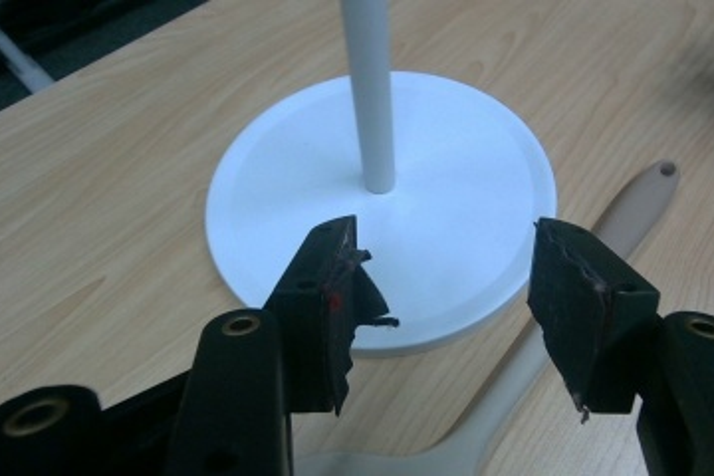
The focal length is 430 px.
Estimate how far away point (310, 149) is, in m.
0.281
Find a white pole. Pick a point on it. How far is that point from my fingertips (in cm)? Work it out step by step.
Where the fingertips would meet: at (445, 245), depth ≈ 11.2 cm
White pole: at (375, 112), depth ≈ 21.2 cm
Ahead = object depth - fingertip depth = 21.2 - 11.2 = 10.0 cm
Right of the fingertips ≈ -2.5 cm
Down from the fingertips ≈ -6.4 cm
Distance = sqrt(ahead^2 + right^2 + down^2) = sqrt(10.0^2 + (-2.5)^2 + (-6.4)^2) = 12.1 cm
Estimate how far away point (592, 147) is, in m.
0.288
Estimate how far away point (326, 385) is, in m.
0.078
